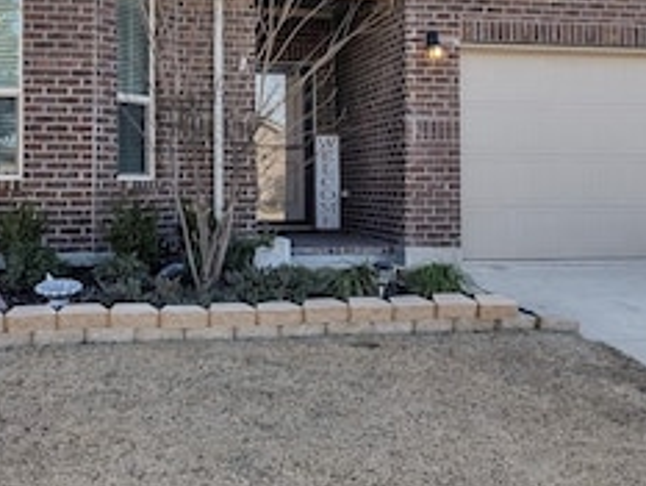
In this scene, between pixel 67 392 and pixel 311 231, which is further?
pixel 311 231

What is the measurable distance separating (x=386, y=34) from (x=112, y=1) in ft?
9.85

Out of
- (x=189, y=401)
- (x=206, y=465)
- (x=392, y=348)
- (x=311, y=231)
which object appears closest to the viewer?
(x=206, y=465)

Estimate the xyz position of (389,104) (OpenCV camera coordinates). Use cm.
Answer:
(66, -146, 844)

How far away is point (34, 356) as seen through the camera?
4757mm

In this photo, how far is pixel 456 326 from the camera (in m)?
5.83

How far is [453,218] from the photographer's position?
813cm

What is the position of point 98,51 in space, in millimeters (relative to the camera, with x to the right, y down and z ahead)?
(-1951, -1659, 6687)

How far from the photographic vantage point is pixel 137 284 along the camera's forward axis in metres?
5.75

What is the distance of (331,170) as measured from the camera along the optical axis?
10.3 meters

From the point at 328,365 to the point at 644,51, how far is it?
557 cm

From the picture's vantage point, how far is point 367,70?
9183 mm

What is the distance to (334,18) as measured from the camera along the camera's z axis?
32.3ft

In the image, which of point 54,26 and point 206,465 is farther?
point 54,26

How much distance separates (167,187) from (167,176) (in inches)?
4.2

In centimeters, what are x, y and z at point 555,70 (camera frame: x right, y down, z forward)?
(233, -179, 846)

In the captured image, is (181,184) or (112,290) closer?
(112,290)

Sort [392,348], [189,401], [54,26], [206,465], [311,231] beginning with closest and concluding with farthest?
[206,465]
[189,401]
[392,348]
[54,26]
[311,231]

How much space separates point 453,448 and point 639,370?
1.90 metres

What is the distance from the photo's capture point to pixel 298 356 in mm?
5000

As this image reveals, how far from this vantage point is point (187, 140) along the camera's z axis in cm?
735

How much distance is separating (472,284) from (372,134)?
2.71m

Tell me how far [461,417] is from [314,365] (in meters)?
1.05
